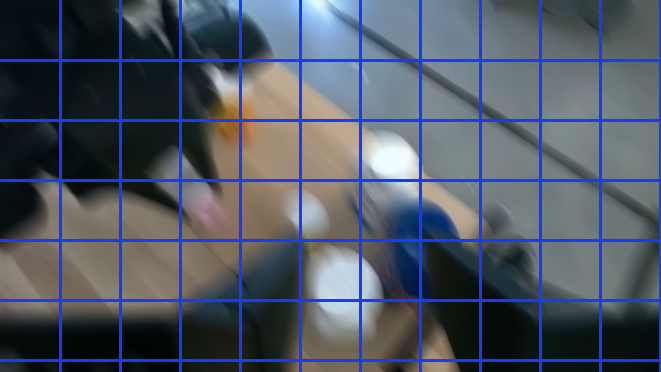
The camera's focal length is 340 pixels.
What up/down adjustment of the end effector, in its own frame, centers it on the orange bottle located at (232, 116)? Should be 0.8 cm up.
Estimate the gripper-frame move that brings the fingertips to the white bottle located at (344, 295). It needs 0.6 cm to the left, 7.0 cm down and 6.2 cm forward.
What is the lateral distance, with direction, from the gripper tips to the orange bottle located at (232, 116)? Around 10.6 cm to the left.
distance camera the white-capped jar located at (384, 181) I'd estimate 23.6 cm.
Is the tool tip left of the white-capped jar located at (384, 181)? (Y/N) Y
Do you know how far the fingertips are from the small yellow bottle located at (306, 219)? Something like 13.2 cm.
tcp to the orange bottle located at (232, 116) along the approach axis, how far Approximately 21.5 cm.
